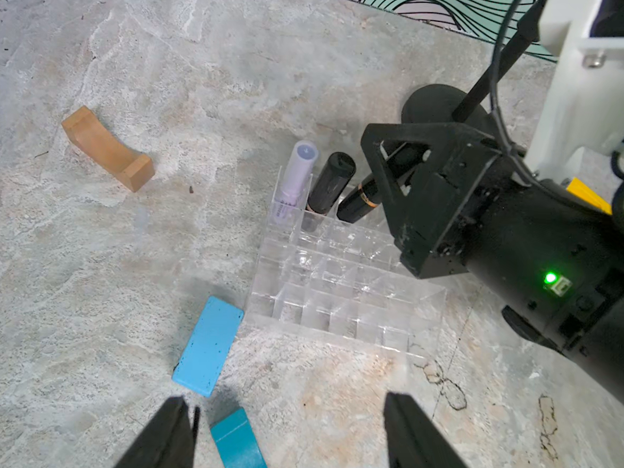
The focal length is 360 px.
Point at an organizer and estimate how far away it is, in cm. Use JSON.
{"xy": [337, 293], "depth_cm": 30.9}
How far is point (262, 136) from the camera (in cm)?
36.4
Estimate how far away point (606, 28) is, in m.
0.155
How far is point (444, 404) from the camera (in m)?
0.292
